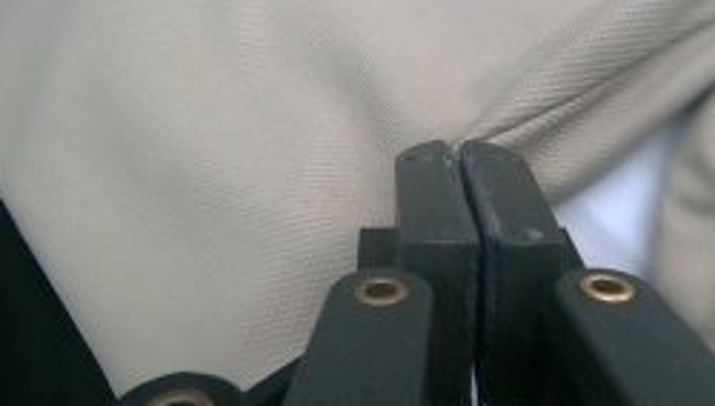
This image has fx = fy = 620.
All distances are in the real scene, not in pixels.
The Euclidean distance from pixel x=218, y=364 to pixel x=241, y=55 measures 6.6 cm.
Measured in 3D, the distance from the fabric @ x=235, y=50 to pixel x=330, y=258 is 5.4 cm.
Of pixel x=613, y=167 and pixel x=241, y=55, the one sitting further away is pixel x=241, y=55.
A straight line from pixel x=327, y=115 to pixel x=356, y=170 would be 1.4 cm long.
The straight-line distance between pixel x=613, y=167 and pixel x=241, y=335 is 7.6 cm.
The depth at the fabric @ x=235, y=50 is 13.9 cm.
